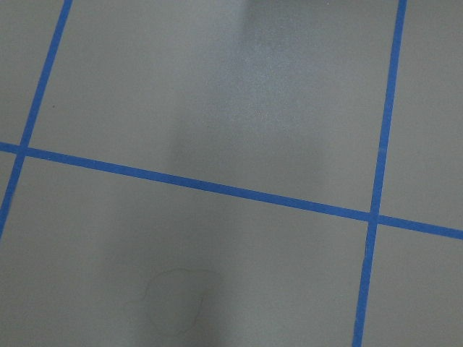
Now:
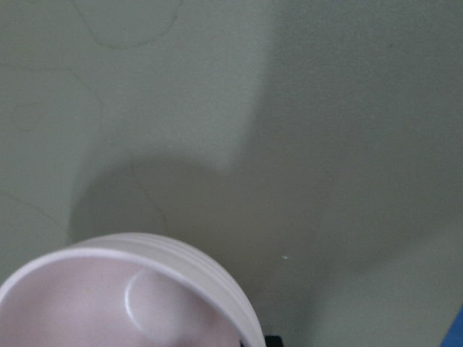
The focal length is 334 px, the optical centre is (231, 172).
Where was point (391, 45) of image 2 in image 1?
[282, 326]
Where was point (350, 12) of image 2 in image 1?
[265, 315]
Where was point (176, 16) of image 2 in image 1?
[194, 321]
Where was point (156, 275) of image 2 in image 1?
out of view
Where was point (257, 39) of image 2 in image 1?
[229, 327]
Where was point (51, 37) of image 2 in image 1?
[136, 333]
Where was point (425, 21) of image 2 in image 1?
[293, 316]
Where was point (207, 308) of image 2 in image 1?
out of view
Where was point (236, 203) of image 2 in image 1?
out of view
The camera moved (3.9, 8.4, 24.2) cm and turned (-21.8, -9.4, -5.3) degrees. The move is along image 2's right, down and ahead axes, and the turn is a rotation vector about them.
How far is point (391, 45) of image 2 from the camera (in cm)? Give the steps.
In image 1: (282, 326)
Lens distortion: small
Corrected for the turn = (282, 326) rotated by (21.8, 9.4, 5.3) degrees = (325, 198)
Parallax in y = 198 - 45 = 153 px
Pixels from centre = 198 - 172 = 26 px
Depth = (focal length * move down - pixels from centre * move ahead) / parallax = (334 * 8.4 - 26 * 24.2) / 153 = (2805.6 - 629.2) / 153 = 2176.4 / 153 = 14.2 cm
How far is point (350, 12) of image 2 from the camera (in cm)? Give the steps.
In image 1: (265, 315)
Lens distortion: small
Corrected for the turn = (265, 315) rotated by (21.8, 9.4, 5.3) degrees = (310, 187)
Parallax in y = 187 - 12 = 175 px
Pixels from centre = 187 - 172 = 15 px
Depth = (focal length * move down - pixels from centre * move ahead) / parallax = (334 * 8.4 - 15 * 24.2) / 175 = (2805.6 - 363) / 175 = 2442.6 / 175 = 14.0 cm
